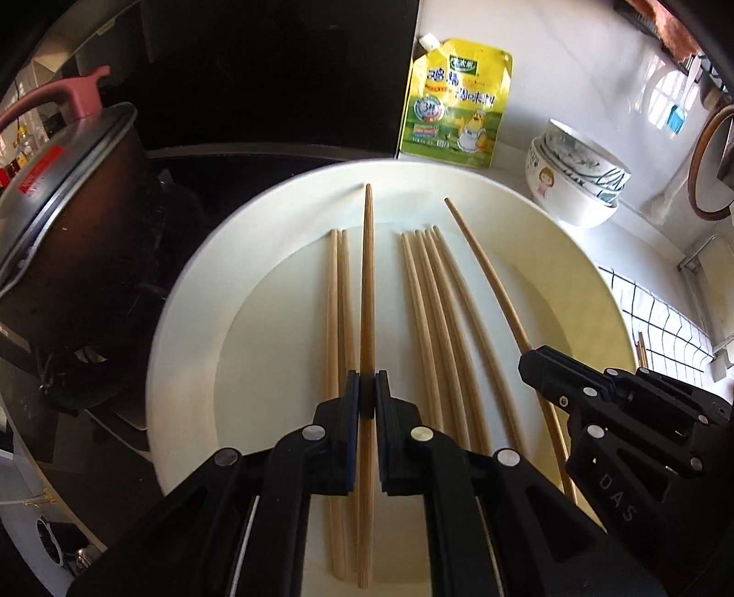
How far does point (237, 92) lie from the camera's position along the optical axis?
0.797 ft

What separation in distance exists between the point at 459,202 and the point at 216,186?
0.277m

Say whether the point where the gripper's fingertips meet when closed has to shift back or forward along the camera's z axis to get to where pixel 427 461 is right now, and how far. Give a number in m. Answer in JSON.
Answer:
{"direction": "back", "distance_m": 0.062}

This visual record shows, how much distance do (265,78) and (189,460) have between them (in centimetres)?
36.2

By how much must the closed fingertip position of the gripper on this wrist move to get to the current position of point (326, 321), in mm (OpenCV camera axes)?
(-26, -26, 50)

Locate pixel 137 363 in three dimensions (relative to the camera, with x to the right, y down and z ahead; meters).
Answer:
(-0.175, 0.042, 0.158)

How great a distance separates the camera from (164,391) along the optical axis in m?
0.105

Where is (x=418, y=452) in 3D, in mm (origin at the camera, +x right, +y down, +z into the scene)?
(15, 41, 72)

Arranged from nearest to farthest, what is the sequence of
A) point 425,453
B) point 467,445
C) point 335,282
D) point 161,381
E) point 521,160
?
point 425,453 → point 161,381 → point 467,445 → point 335,282 → point 521,160

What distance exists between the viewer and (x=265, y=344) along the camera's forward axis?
170mm

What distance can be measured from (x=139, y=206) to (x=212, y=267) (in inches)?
2.96

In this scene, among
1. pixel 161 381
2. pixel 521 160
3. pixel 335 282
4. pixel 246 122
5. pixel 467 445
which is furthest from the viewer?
pixel 521 160

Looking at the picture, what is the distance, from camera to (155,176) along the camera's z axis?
159mm

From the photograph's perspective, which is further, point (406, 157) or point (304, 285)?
point (406, 157)

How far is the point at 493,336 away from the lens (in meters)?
0.185

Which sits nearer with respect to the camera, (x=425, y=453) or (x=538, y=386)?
(x=425, y=453)

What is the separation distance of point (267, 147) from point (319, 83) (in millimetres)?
120

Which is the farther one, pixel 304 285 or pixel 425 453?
pixel 304 285

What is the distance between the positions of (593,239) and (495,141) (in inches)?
7.76

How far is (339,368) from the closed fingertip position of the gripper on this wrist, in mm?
37

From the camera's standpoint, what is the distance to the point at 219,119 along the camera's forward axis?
0.279 m

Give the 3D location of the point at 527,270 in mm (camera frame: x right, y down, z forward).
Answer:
(135, -32, 208)

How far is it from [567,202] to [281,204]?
0.951ft

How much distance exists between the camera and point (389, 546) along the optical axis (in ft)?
0.382

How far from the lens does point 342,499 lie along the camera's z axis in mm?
128

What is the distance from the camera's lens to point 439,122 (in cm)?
28.7

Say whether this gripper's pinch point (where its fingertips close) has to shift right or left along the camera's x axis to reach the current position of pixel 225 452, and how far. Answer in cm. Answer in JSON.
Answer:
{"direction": "left", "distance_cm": 4.1}
